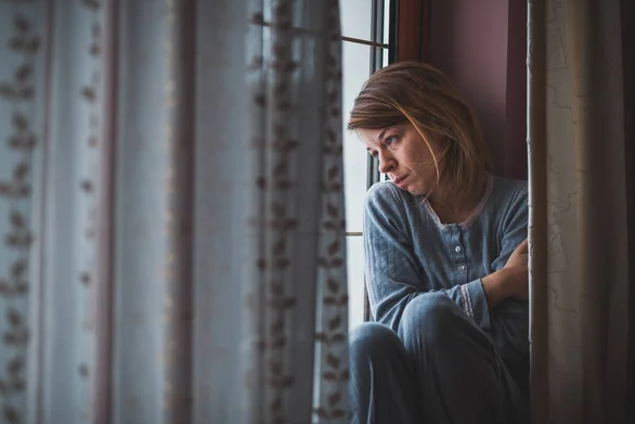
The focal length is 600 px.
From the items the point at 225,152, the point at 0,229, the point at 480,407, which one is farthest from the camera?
the point at 480,407

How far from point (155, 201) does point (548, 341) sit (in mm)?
886

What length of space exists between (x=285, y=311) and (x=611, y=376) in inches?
33.6

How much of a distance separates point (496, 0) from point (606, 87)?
1.33 feet

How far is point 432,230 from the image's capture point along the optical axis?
4.86ft

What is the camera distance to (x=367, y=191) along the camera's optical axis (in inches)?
62.4

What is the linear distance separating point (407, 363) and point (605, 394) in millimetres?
509

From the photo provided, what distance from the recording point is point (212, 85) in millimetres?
952

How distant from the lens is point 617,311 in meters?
1.39

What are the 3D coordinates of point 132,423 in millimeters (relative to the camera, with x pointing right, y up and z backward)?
(-274, -314, -898)

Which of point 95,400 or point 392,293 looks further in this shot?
point 392,293

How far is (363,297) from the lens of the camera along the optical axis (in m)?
1.72

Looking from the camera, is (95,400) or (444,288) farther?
(444,288)

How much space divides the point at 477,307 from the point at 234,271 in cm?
63

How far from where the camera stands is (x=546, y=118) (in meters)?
1.32

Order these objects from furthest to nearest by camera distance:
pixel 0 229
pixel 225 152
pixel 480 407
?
pixel 480 407 > pixel 225 152 > pixel 0 229

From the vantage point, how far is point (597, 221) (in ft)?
4.48

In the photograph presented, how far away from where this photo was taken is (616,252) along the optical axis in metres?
1.40

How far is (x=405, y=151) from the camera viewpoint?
144cm

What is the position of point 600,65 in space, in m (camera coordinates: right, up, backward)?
(0.65, 0.34, -1.39)

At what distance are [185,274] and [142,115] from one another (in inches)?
9.7

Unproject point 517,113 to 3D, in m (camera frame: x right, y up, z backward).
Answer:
(0.53, 0.26, -1.60)
